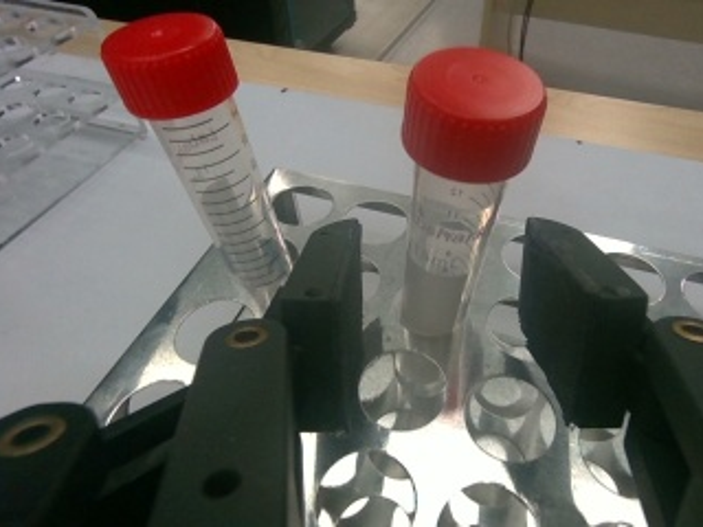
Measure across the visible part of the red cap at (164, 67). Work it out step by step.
Actual size ~ 2.0 cm
Opposite edges: (115, 84), (225, 47)
Size in the image = sqrt((225 - 115)**2 + (84 - 47)**2) = 116 px
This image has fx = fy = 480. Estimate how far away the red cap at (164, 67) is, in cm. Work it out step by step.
Distance from the camera = focal length * actual size / size in the image = 480 * 2.0 / 116 = 8.3 cm
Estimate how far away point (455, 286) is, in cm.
9.9
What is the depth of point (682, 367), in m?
0.063
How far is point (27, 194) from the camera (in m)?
0.244
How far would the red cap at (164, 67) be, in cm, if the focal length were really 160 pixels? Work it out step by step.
Distance from the camera = focal length * actual size / size in the image = 160 * 2.0 / 116 = 2.8 cm
